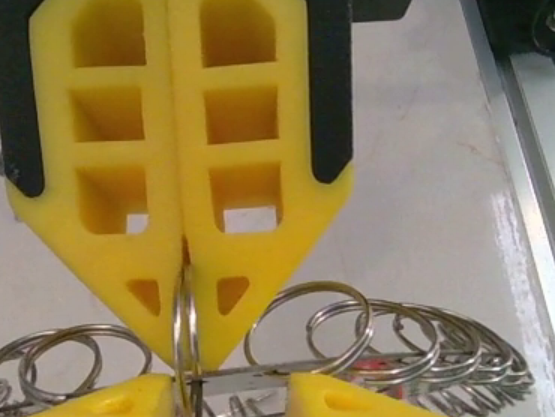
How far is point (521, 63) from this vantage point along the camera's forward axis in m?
0.34

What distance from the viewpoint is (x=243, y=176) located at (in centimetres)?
8.9

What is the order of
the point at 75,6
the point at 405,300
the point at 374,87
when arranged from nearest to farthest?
1. the point at 75,6
2. the point at 405,300
3. the point at 374,87

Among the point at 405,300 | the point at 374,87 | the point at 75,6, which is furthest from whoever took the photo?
the point at 374,87

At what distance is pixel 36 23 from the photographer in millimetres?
81

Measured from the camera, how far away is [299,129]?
0.279 ft

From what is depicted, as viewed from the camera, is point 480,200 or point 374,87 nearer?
point 480,200

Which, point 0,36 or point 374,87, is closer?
point 0,36

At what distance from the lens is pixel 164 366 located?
0.935 feet

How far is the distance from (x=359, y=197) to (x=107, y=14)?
24.1 cm

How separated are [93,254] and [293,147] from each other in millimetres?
34

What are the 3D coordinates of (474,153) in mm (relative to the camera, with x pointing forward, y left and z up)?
(318, -102, 29)

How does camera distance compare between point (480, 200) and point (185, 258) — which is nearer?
point (185, 258)

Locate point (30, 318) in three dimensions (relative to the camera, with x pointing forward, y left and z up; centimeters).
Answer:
(30.2, 13.0, -5.8)

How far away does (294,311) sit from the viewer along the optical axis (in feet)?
0.95

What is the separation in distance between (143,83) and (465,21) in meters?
0.32

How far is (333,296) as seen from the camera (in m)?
0.29

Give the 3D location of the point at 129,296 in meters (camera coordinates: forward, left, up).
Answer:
(0.088, 0.022, -0.013)

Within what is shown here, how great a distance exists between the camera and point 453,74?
341 mm

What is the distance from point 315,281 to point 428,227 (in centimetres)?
6.4

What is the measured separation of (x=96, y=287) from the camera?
0.09 meters

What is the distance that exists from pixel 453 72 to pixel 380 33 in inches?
1.99

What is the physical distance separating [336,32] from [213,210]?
1.22 inches
